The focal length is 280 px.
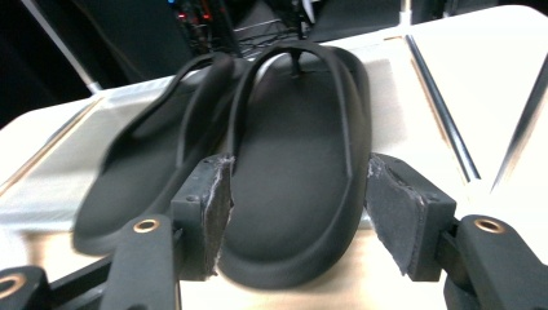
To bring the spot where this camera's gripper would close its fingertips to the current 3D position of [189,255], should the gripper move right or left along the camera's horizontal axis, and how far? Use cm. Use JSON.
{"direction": "left", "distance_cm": 3.0}

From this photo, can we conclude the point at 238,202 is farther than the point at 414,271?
Yes

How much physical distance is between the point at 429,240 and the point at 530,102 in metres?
0.08

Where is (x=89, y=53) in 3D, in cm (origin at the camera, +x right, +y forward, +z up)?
(-90.7, 137.6, 49.9)

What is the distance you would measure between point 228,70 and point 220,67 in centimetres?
1.1

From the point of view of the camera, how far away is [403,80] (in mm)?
271

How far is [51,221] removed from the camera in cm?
25.1

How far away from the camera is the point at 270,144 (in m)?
0.21

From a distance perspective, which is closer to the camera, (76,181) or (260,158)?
(260,158)

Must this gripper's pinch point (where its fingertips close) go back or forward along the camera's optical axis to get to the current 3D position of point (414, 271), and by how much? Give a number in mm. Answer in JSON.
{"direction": "back", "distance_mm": 40}

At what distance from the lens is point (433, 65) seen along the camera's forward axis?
0.910 ft

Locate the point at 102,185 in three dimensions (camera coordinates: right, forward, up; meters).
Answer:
(-0.135, 0.221, -0.024)

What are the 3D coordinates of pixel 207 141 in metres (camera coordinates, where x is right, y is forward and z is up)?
(-0.054, 0.232, 0.011)

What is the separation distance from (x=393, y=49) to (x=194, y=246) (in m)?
0.33

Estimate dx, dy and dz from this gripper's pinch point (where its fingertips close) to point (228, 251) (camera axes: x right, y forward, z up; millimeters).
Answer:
(-33, 35, -44)

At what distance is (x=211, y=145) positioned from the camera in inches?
9.30

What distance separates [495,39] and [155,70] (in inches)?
65.67

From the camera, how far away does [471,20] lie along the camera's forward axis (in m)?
0.32

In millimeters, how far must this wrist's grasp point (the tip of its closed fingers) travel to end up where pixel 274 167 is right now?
74

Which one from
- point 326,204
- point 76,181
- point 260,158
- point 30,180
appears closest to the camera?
point 326,204

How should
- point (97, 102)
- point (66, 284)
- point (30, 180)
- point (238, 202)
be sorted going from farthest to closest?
1. point (97, 102)
2. point (30, 180)
3. point (238, 202)
4. point (66, 284)

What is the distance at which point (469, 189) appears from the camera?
0.538 ft

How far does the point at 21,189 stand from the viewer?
1.038 feet

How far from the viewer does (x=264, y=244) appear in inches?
5.61

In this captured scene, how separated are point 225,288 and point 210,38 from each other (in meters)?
2.01

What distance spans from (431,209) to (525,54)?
11.13 inches
